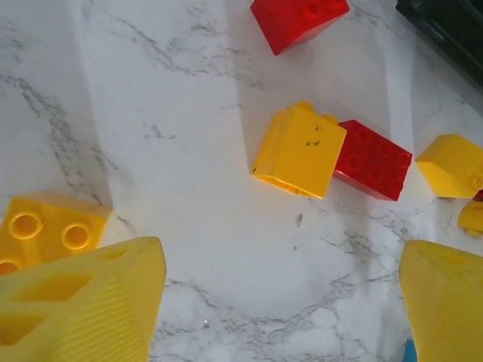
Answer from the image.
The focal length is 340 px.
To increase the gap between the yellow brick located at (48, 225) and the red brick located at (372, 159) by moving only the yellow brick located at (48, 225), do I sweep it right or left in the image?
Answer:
left
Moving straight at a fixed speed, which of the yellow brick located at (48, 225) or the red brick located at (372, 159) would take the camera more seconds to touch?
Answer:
the red brick
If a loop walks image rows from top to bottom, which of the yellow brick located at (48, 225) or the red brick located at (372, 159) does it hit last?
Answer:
the yellow brick
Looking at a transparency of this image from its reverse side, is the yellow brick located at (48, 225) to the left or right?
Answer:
right
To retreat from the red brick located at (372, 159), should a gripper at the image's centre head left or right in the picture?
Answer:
left
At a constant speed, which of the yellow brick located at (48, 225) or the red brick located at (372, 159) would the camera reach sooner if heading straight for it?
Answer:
the yellow brick
